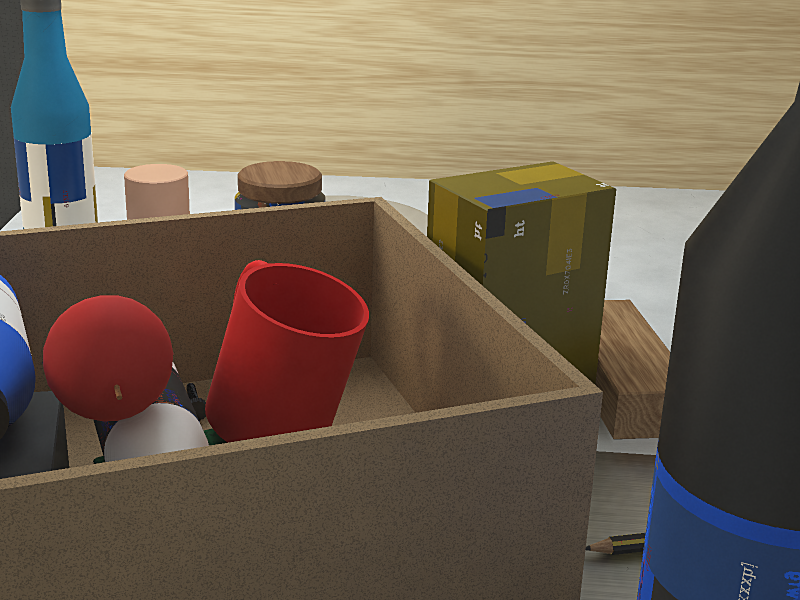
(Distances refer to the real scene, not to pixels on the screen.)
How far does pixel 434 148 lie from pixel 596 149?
0.557 ft

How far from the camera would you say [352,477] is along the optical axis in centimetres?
51.2

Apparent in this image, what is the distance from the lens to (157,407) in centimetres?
59.2

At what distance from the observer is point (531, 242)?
0.701 m

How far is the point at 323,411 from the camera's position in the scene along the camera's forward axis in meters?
0.649

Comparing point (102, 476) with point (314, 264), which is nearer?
point (102, 476)

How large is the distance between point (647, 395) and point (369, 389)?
18.5cm

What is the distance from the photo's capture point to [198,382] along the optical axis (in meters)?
0.793

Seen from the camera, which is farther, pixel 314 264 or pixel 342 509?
pixel 314 264

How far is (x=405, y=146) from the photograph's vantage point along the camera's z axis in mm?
1230

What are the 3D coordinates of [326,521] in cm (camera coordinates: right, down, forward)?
(-3.2, 9.8, 51.6)

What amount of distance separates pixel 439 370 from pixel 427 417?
19.8 centimetres

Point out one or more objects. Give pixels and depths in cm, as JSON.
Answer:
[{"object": "bolt", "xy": [196, 401], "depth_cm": 73.9}]

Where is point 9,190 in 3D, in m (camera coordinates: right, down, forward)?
(-1.066, -0.299, 3.192)

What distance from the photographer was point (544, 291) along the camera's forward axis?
2.363 feet

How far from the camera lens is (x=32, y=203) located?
0.934 metres

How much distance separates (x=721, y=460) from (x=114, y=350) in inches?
11.54
